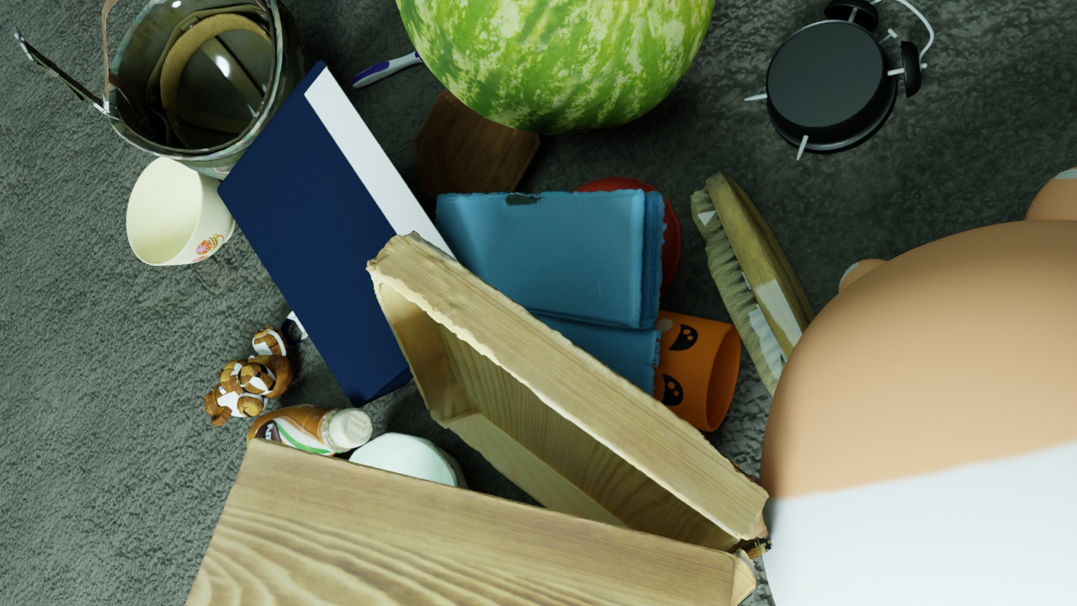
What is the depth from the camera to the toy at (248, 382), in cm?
76.8
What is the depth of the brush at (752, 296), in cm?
54.7
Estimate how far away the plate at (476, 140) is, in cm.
69.6
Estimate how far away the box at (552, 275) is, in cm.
57.1
